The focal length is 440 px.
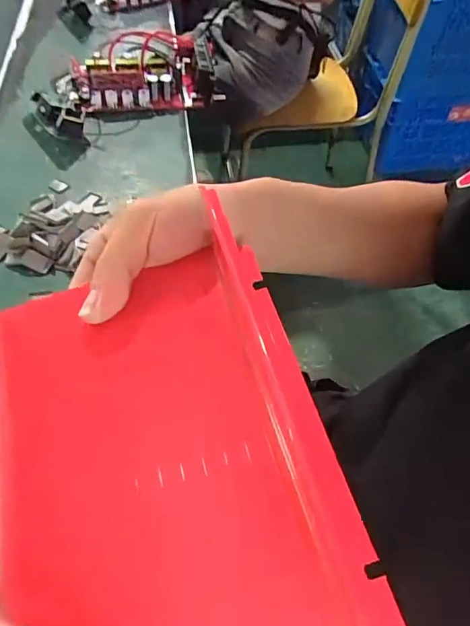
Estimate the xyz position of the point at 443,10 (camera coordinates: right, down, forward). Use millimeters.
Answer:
(488, -709, 1023)

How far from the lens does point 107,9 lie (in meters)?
0.906

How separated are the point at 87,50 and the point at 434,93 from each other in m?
1.008

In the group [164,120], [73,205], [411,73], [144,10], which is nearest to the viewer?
[73,205]

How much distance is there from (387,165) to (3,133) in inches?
48.74

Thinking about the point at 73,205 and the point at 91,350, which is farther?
the point at 73,205

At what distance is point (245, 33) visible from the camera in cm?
118.4

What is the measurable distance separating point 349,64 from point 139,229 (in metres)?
1.465

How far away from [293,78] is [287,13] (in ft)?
0.507

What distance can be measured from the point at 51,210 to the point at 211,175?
54.53 inches

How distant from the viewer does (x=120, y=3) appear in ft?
3.078

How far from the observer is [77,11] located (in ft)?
2.893

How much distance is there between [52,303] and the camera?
0.237 meters

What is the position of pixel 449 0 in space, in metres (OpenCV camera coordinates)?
(0.487, -0.710, 0.991)

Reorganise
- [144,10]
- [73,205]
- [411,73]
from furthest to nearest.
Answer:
1. [411,73]
2. [144,10]
3. [73,205]

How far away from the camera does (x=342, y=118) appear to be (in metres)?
1.129

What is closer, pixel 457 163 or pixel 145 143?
pixel 145 143

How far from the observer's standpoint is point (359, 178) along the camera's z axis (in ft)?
6.134

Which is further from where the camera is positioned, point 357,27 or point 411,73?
point 411,73

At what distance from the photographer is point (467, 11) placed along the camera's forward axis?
102.2cm

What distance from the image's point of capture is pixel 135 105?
2.208 ft

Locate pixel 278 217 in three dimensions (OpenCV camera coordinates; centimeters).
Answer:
(2.9, -6.4, 29.4)

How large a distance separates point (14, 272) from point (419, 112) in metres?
1.329
